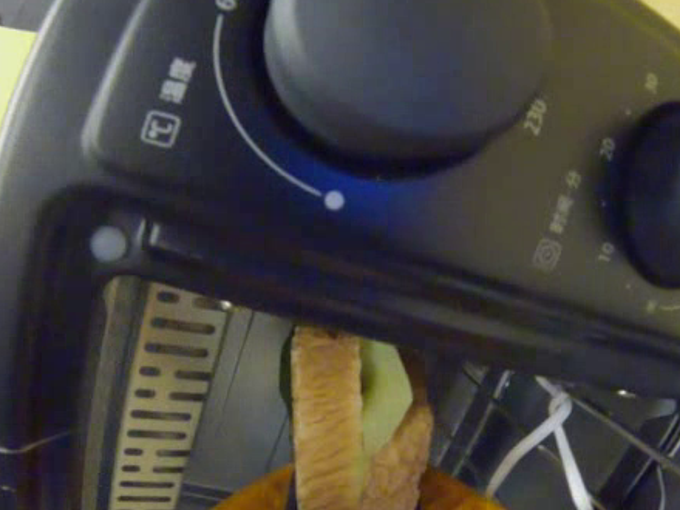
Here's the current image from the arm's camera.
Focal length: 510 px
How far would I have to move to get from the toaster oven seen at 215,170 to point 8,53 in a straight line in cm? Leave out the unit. 68.3
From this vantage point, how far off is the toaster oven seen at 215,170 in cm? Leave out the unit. 5.4
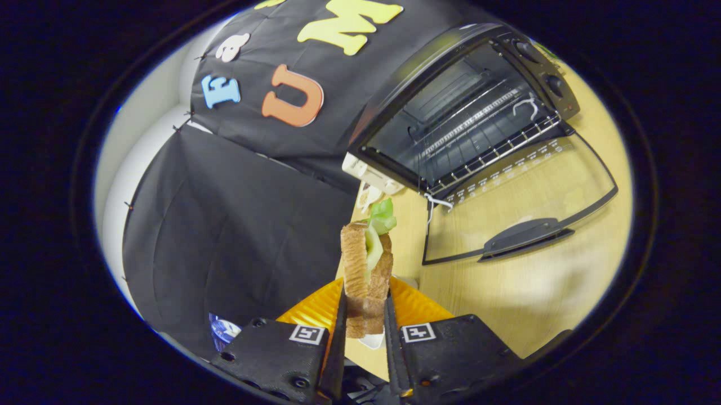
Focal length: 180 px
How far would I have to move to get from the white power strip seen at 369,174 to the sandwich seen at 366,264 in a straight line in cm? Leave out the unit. 30.6
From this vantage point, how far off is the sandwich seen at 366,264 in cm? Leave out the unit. 10.9
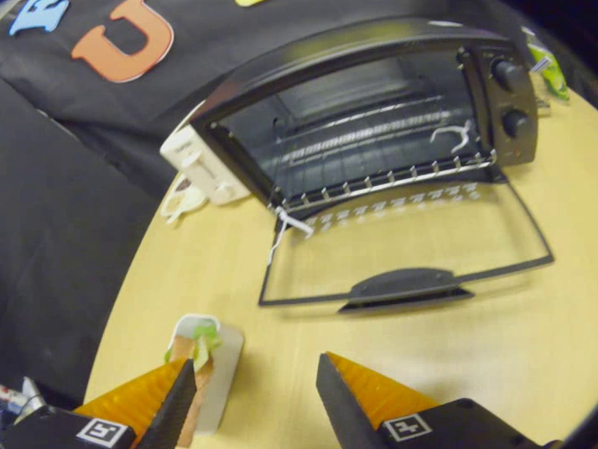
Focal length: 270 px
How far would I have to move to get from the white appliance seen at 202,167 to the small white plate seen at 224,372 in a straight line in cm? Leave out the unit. 30.5
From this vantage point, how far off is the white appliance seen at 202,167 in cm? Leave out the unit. 36.8
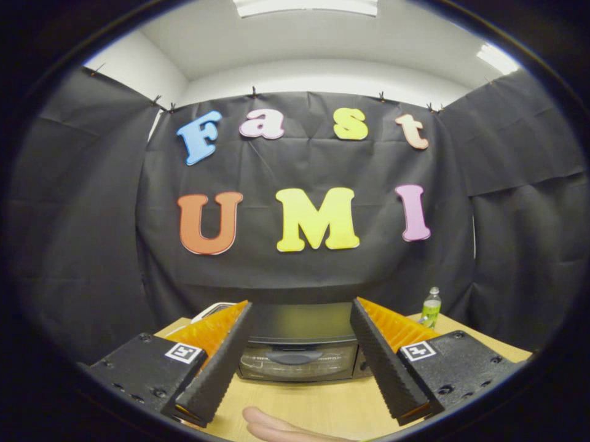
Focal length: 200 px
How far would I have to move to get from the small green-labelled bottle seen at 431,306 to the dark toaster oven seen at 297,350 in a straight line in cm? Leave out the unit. 43.5
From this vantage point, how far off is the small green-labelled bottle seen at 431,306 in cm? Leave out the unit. 45.0
